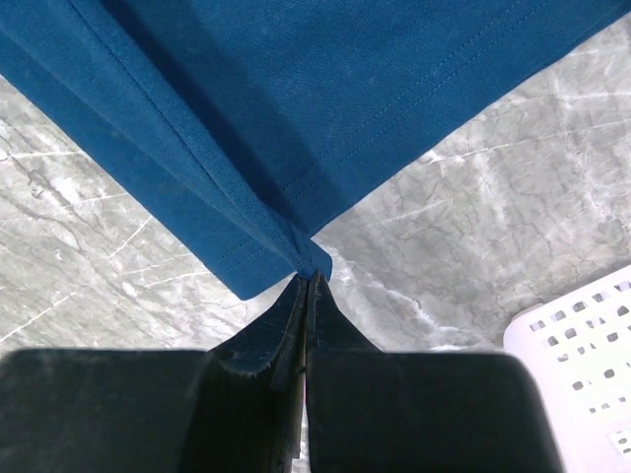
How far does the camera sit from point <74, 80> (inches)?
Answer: It's about 5.6 in away.
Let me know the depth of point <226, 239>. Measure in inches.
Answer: Estimated at 7.2 in.
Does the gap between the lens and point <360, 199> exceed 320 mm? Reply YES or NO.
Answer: NO
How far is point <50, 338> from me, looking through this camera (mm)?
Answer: 215 mm.
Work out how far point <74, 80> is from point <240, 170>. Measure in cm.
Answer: Around 6.8 cm.
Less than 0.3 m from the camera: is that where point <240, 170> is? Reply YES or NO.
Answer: YES
